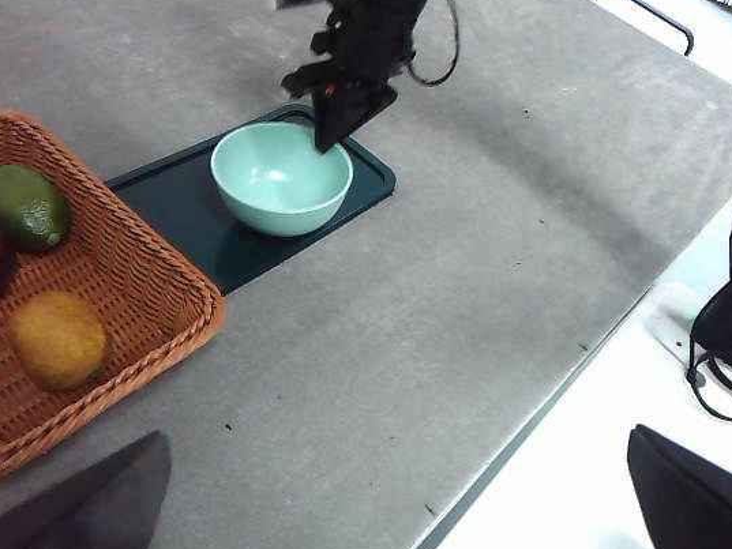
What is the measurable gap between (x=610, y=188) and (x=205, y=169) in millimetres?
453

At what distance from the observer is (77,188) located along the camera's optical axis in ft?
1.675

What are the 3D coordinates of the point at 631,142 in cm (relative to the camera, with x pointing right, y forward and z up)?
(34.1, 78.5, 17.0)

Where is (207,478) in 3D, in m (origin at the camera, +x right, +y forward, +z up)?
(-0.109, 0.432, -0.142)

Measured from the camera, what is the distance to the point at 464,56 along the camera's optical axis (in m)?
0.847

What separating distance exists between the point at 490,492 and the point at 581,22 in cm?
79.8

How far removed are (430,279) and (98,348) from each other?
0.287 metres

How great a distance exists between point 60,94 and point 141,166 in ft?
0.446

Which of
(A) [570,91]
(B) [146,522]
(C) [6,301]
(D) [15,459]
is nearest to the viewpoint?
(B) [146,522]

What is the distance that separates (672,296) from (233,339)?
432 millimetres

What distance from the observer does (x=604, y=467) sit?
1.577 feet

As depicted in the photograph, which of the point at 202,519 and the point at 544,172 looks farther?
the point at 544,172

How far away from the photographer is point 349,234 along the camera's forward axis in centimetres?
60.2

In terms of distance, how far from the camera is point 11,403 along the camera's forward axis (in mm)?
437

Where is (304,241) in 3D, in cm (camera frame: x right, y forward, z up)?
(-5.7, 58.2, 3.0)

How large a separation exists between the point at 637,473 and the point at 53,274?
49.6 centimetres

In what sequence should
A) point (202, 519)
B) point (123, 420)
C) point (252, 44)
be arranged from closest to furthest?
1. point (202, 519)
2. point (123, 420)
3. point (252, 44)

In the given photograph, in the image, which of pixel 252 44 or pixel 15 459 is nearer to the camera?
pixel 15 459

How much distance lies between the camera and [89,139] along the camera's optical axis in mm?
626

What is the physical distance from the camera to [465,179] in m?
0.684

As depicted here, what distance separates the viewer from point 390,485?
44.7 cm

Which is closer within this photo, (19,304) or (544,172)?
(19,304)

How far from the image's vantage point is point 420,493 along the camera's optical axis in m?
0.446
